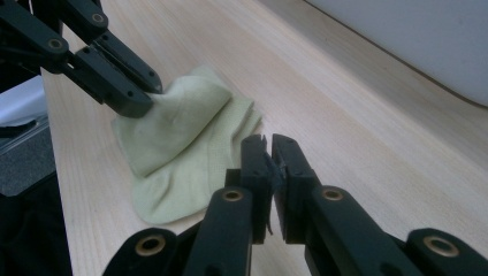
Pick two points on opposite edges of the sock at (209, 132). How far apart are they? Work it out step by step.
Actual span ≈ 9.7 cm
Opposite edges: (132, 178), (254, 106)
Span in the image = √((254 - 132)² + (178 - 106)²) = 142 px
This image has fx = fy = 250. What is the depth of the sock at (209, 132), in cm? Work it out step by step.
Distance from the camera = focal length × actual span / span in the image = 250 × 9.7 / 142 = 17.1 cm
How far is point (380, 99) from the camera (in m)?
0.16
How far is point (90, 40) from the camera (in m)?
0.14
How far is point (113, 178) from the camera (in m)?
0.17
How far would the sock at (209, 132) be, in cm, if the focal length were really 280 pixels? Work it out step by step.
Distance from the camera = focal length × actual span / span in the image = 280 × 9.7 / 142 = 19.1 cm
